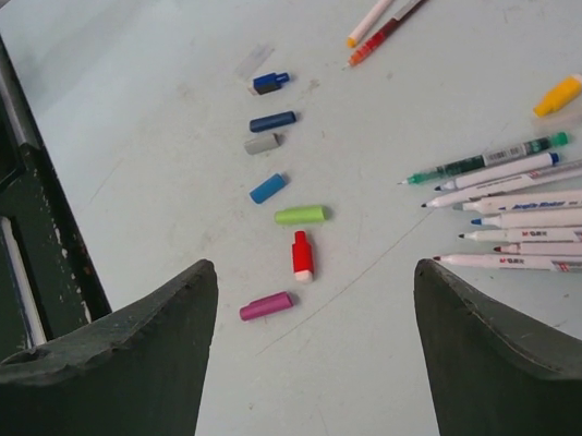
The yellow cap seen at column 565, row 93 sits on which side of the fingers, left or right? right
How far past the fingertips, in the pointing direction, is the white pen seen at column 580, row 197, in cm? 12.5cm
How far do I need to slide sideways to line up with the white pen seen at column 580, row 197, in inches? right by 7.0in
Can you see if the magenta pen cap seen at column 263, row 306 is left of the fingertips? yep
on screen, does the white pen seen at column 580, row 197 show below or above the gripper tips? above
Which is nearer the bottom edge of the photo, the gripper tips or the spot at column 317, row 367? the spot at column 317, row 367
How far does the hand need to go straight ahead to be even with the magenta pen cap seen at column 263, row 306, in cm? 9.1cm
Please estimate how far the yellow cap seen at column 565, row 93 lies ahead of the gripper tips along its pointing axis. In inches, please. 8.0in
